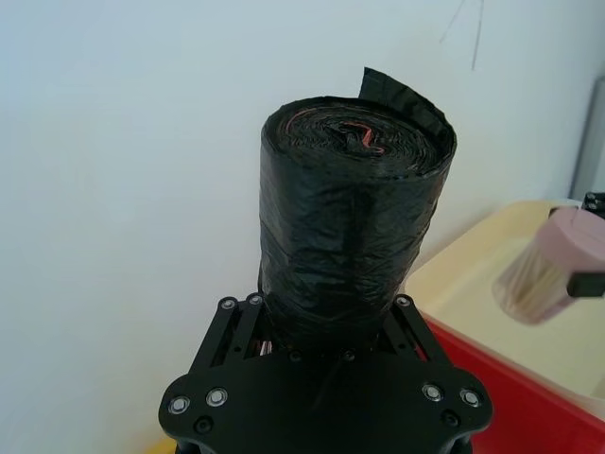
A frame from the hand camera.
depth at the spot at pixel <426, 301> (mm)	512
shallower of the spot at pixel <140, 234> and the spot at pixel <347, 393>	spot at pixel <347, 393>
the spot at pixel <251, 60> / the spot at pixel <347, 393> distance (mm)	276
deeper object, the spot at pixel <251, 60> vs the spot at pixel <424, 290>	spot at pixel <424, 290>
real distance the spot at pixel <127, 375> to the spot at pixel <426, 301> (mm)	379
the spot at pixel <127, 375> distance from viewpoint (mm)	308
